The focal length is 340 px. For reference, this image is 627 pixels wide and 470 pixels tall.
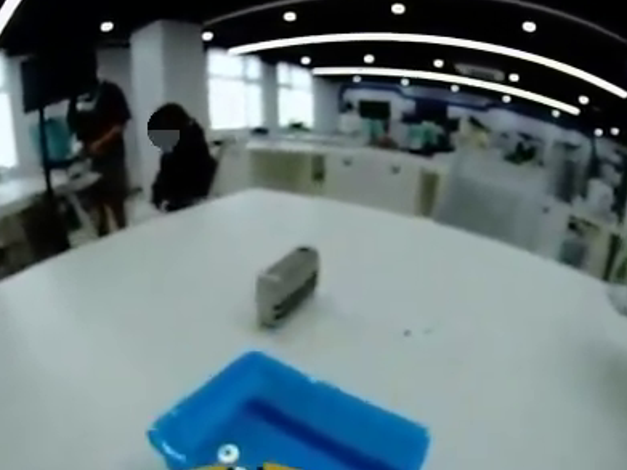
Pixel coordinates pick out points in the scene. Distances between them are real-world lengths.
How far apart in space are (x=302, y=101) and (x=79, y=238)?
4.974 m

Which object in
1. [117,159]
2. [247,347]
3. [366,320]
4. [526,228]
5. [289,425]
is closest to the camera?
[289,425]

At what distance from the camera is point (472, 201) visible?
136.0 cm

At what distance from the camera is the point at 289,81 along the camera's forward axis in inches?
226.66

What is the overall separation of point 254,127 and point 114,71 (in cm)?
250.3

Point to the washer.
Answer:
[230,454]

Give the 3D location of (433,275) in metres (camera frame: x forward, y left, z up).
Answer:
(0.591, -0.221, -0.064)

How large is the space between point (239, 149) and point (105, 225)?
4.564 ft

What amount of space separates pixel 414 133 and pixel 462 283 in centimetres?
472.8

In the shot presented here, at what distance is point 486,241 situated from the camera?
0.827 m

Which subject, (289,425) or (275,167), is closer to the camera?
(289,425)

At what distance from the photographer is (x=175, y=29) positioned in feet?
10.613

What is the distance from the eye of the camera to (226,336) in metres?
0.380

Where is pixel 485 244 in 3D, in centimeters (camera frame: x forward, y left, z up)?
(79.9, -44.4, -0.5)

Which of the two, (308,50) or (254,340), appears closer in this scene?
(254,340)

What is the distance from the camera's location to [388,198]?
8.207 ft

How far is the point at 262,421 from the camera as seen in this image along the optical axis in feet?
0.848

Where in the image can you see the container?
[318, 443]

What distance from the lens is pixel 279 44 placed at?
457.8 centimetres
